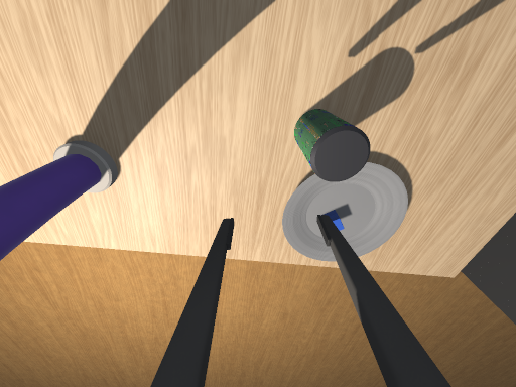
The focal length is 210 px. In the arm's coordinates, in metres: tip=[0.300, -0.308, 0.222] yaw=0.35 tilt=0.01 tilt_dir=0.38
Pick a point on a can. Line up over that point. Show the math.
Can: at (332, 145)
Where the gripper would land: (265, 145)
Offset right in the picture ≈ 0.067 m
Offset up in the picture ≈ 0.036 m
Picture right, in the arm's axes = (cos(yaw), sin(yaw)) = (cos(0.35), sin(0.35)) = (0.939, 0.343)
Picture up, in the arm's axes = (-sin(yaw), cos(yaw)) = (-0.343, 0.939)
Move = offset right · picture right + offset up · picture up = 0.067 · (0.939, 0.343) + 0.036 · (-0.343, 0.939) = (0.051, 0.057) m
Target = tip + move = (0.300, -0.308) + (0.051, 0.057) = (0.351, -0.251) m
Distance to move = √(0.051² + 0.057²) = 0.076 m
Already lined up (within 0.02 m)? 0.076 ≥ 0.02, so no
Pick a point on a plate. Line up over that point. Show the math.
Plate: at (358, 209)
Where the gripper would land: (265, 145)
Offset right in the picture ≈ 0.180 m
Offset up in the picture ≈ -0.134 m
Picture right, in the arm's axes = (cos(yaw), sin(yaw)) = (cos(0.35), sin(0.35)) = (0.939, 0.343)
Picture up, in the arm's axes = (-sin(yaw), cos(yaw)) = (-0.343, 0.939)
Move = offset right · picture right + offset up · picture up = 0.180 · (0.939, 0.343) + (-0.134) · (-0.343, 0.939) = (0.215, -0.064) m
Target = tip + move = (0.300, -0.308) + (0.215, -0.064) = (0.515, -0.372) m
Distance to move = √(0.215² + (-0.064)²) = 0.224 m
Already lined up (within 0.02 m)? 0.224 ≥ 0.02, so no
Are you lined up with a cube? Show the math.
Cube: at (336, 219)
Where the gripper would land: (265, 145)
Offset right in the picture ≈ 0.127 m
Offset up in the picture ≈ -0.135 m
Picture right, in the arm's axes = (cos(yaw), sin(yaw)) = (cos(0.35), sin(0.35)) = (0.939, 0.343)
Picture up, in the arm's axes = (-sin(yaw), cos(yaw)) = (-0.343, 0.939)
Move = offset right · picture right + offset up · picture up = 0.127 · (0.939, 0.343) + (-0.135) · (-0.343, 0.939) = (0.166, -0.083) m
Target = tip + move = (0.300, -0.308) + (0.166, -0.083) = (0.466, -0.391) m
Distance to move = √(0.166² + (-0.083)²) = 0.186 m
Lined up (within 0.02 m)? 0.186 ≥ 0.02, so no
